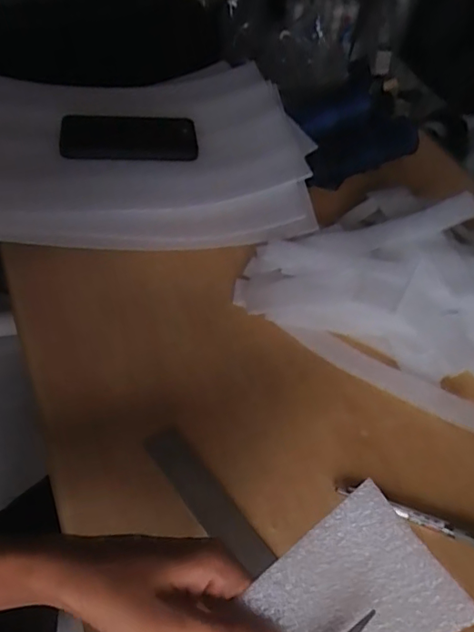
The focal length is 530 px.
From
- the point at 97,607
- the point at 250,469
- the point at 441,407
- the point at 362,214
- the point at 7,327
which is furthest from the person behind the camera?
the point at 7,327

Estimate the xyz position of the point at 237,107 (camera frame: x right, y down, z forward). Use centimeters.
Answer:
(-0.4, -25.6, 68.9)

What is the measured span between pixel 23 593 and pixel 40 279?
316 millimetres

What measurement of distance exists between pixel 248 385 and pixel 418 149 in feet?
1.307

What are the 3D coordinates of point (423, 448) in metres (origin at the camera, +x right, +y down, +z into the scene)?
(0.153, 0.111, 0.447)

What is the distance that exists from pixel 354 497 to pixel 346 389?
227 mm

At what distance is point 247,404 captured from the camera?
0.459 m

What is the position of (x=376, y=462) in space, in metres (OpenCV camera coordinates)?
(0.113, 0.121, 0.438)

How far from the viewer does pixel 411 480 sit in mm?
431

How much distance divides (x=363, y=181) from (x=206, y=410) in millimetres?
378

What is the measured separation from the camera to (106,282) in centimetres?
50.9

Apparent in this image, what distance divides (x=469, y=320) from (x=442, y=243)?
80 mm

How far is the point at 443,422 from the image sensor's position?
0.461 metres

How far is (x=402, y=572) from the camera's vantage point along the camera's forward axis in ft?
0.799

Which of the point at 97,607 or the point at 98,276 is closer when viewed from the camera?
the point at 97,607

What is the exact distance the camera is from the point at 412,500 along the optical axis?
42.3cm

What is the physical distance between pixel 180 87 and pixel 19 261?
36.3 cm

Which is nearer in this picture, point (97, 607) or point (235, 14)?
point (97, 607)

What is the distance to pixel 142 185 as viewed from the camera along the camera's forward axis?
577 millimetres

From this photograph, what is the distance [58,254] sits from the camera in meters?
0.517

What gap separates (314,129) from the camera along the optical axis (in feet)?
2.178

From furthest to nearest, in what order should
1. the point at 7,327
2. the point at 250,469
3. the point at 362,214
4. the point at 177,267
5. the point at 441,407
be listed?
the point at 7,327, the point at 362,214, the point at 177,267, the point at 441,407, the point at 250,469

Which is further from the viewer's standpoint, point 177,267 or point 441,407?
point 177,267
